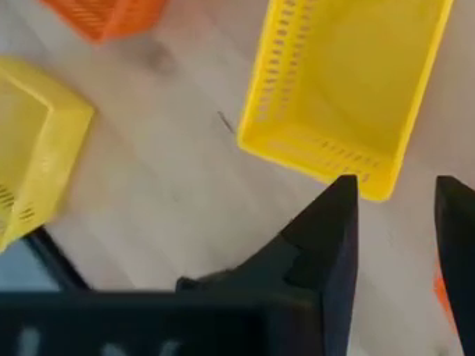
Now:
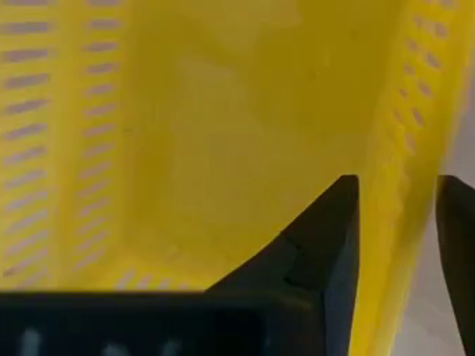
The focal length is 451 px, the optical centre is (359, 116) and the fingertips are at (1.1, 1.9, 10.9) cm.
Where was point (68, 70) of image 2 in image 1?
[289, 37]
